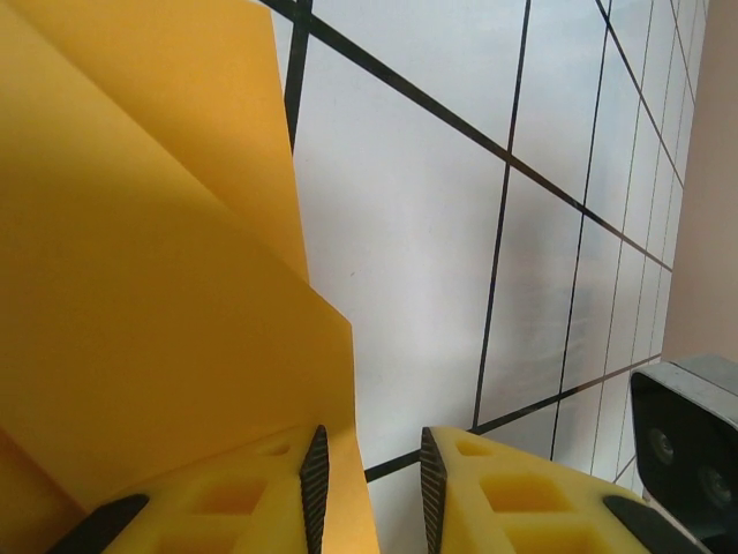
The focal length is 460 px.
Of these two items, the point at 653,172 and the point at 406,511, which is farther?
the point at 653,172

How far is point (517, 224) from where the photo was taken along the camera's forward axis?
176mm

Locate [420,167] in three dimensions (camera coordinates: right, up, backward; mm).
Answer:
(14, 30, -123)

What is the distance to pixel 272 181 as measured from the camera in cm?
8.6

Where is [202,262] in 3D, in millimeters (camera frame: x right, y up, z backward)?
(-26, 3, -73)

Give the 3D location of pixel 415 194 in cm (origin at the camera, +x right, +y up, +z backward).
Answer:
(1.3, 2.3, -12.3)

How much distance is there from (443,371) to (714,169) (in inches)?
24.50

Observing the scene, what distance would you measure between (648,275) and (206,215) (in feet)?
1.47

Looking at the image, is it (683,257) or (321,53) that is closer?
(321,53)

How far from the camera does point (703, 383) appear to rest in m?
0.12

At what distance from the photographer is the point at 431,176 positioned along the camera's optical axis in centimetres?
12.7

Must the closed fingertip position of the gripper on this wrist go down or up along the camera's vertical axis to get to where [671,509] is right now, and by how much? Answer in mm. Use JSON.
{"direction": "down", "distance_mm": 31}

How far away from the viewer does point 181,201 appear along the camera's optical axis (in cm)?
7.0

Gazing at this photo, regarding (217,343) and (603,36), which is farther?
(603,36)

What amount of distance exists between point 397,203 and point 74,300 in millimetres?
77

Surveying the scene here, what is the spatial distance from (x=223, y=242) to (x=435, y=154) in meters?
0.07

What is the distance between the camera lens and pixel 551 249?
0.684 ft

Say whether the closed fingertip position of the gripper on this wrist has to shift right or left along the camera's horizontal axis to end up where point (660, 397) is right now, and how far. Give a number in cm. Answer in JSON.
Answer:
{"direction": "right", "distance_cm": 7.8}

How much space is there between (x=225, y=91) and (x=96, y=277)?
37 millimetres

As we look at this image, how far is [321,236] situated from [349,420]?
1.69 inches

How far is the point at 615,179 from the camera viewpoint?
0.29 m

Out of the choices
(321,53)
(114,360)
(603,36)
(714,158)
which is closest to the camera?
(114,360)

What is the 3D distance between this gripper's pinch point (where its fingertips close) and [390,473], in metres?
0.04

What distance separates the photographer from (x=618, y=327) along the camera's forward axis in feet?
1.11

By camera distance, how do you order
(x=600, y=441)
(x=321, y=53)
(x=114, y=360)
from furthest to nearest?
1. (x=600, y=441)
2. (x=321, y=53)
3. (x=114, y=360)

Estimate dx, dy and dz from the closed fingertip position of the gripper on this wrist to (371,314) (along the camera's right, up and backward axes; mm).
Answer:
(0, 26, -20)

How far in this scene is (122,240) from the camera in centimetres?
6.4
